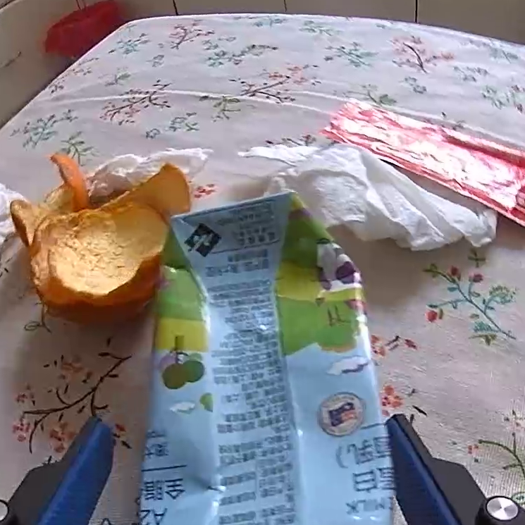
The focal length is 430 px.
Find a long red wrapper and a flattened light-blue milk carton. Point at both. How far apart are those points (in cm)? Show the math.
Long red wrapper: pixel (480, 173), depth ~ 17.9 cm
Flattened light-blue milk carton: pixel (261, 406), depth ~ 10.6 cm
Difference across the image ~ 14.1 cm
Depth difference = 17.9 - 10.6 = 7.3 cm
Straight-line distance = sqrt(difference across the image**2 + depth difference**2) = sqrt(14.1**2 + 7.3**2) = 15.9 cm
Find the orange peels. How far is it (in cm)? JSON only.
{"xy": [99, 258], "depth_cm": 15.6}
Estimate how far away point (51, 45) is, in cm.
109.7
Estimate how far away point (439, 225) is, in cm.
15.8
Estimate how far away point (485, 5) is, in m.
0.754
